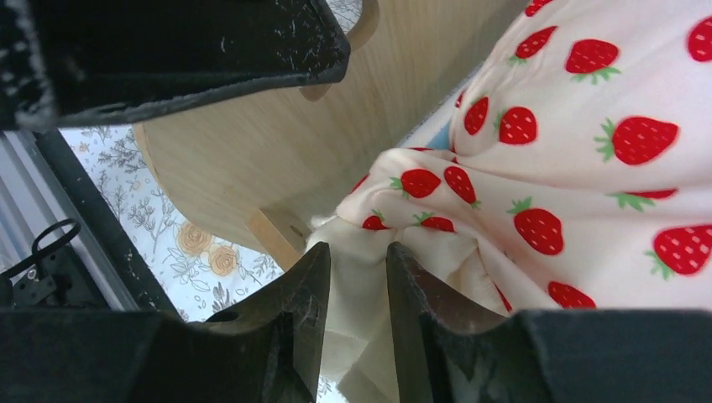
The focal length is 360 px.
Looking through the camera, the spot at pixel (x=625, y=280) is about 113 millimeters away.
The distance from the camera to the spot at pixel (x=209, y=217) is 173 millimeters.
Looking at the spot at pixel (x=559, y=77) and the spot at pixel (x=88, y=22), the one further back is the spot at pixel (x=559, y=77).
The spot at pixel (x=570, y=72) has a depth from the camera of 126 millimeters.
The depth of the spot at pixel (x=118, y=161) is 390 millimeters.
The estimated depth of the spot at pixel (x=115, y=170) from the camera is 387 millimeters.
